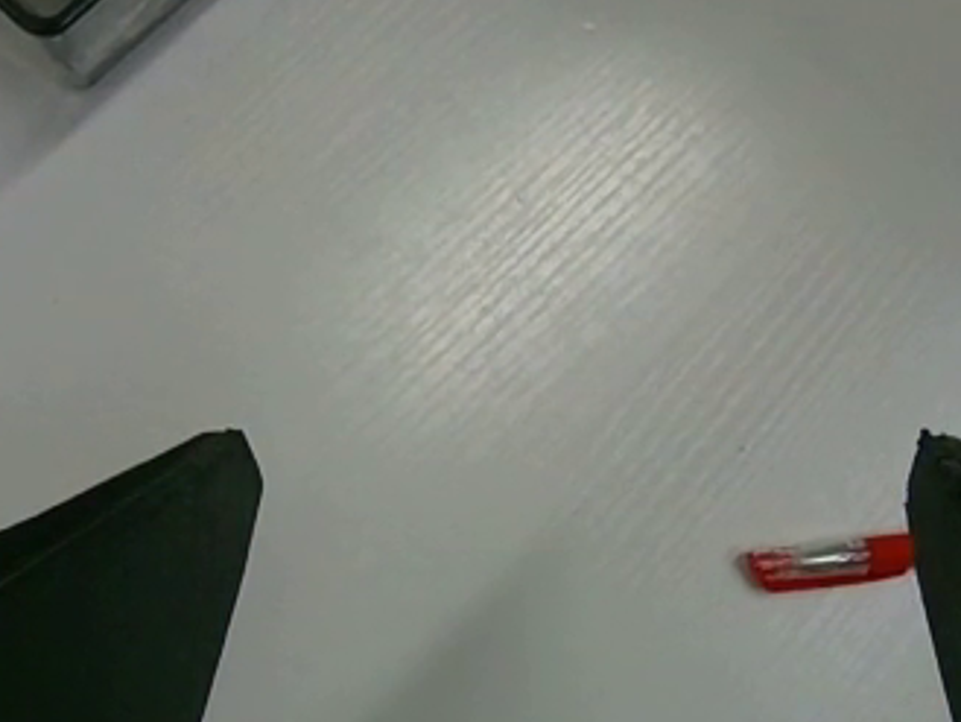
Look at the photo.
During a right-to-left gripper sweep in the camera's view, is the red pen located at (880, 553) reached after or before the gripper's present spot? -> before
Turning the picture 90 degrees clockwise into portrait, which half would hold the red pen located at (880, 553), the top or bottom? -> bottom
